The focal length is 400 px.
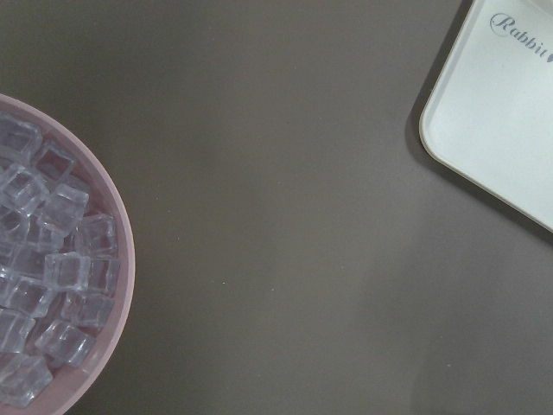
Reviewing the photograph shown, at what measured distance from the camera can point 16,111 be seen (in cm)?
22.4

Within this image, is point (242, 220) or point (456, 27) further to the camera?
point (456, 27)

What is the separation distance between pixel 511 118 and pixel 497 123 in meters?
0.02

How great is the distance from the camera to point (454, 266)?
0.38 m

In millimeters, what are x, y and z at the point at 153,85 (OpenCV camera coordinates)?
(-101, -102, 328)

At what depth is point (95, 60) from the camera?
31.8cm

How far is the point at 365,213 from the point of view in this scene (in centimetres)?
36.5

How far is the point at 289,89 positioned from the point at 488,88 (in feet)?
0.69

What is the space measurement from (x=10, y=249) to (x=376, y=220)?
284mm

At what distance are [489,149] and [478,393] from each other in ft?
0.78

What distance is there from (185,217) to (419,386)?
0.26m

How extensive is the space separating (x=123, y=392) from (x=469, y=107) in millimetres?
401

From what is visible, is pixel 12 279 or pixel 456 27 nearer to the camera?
pixel 12 279

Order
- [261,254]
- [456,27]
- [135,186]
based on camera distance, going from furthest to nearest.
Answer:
[456,27] > [261,254] > [135,186]

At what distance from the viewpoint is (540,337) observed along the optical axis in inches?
15.83

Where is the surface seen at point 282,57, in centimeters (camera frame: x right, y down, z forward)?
(0.5, -13.5, 35.5)

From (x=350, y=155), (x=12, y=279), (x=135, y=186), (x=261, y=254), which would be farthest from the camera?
(x=350, y=155)

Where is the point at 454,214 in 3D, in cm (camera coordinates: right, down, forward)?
(17.1, 0.5, 38.7)

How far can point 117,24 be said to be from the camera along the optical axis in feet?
1.06

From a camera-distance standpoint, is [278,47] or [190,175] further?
[278,47]

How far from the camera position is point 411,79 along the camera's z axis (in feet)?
1.26

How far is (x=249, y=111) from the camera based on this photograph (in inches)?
13.60

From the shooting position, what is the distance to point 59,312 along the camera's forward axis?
9.85 inches
